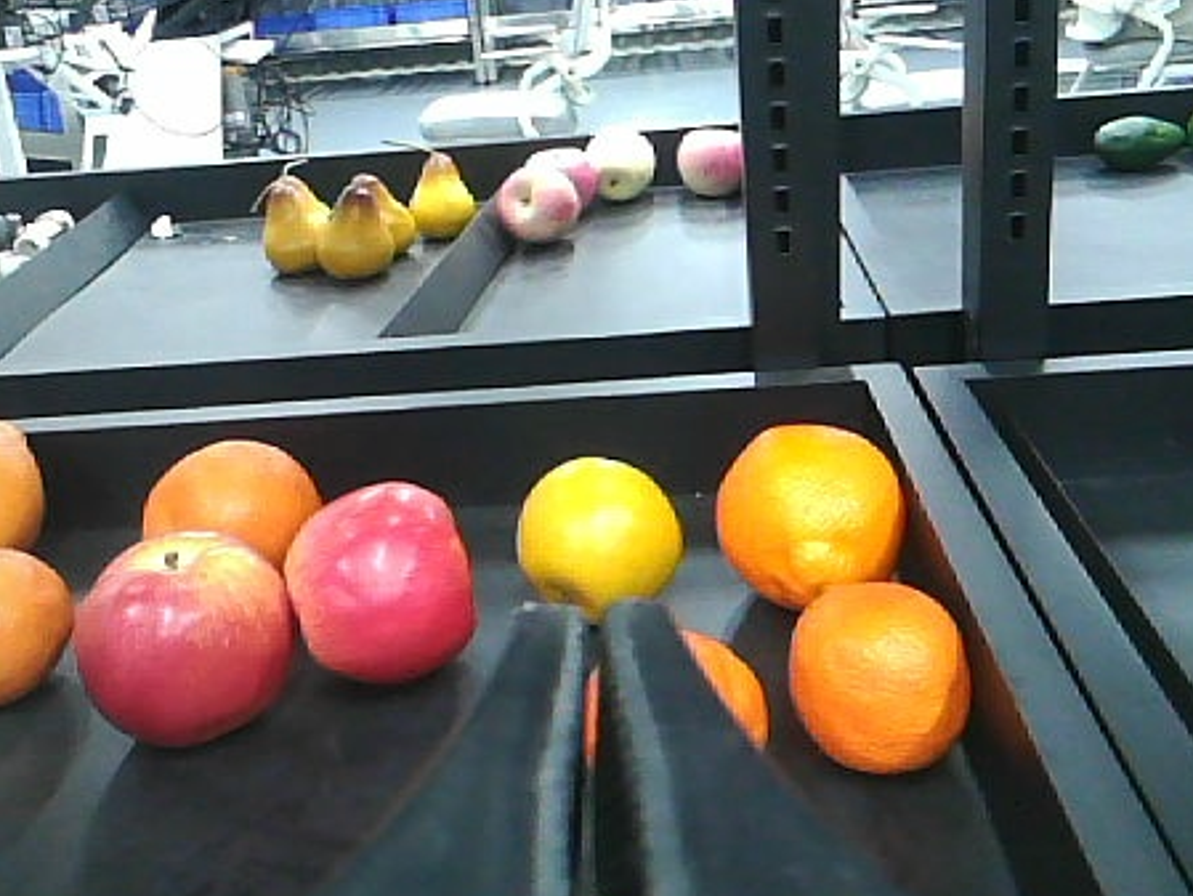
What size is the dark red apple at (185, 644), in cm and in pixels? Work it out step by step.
Real span ≈ 9.2 cm
Endpoints: (159, 539), (209, 738)
Apparent span = √((209 − 159)² + (738 − 539)²) = 205 px
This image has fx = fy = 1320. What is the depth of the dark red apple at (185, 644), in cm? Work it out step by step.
Depth = focal length × real span / apparent span = 1320 × 9.2 / 205 = 59.2 cm
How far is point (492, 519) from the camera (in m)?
0.802
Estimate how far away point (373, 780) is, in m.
0.571
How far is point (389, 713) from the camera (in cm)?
61.7
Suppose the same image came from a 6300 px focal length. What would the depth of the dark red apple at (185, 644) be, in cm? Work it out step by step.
Depth = focal length × real span / apparent span = 6300 × 9.2 / 205 = 282.7 cm
